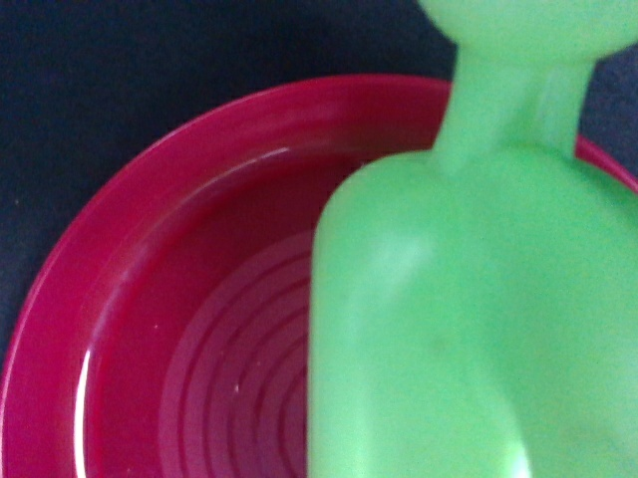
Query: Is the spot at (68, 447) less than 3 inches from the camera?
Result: nope
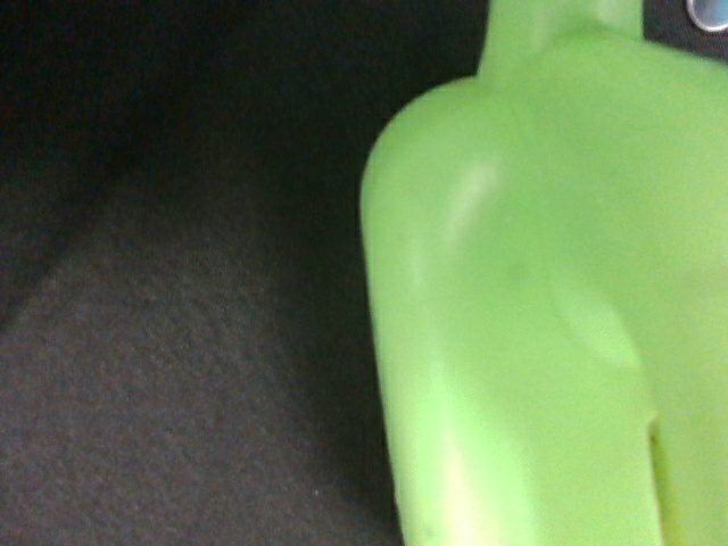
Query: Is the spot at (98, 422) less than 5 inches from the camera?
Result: nope
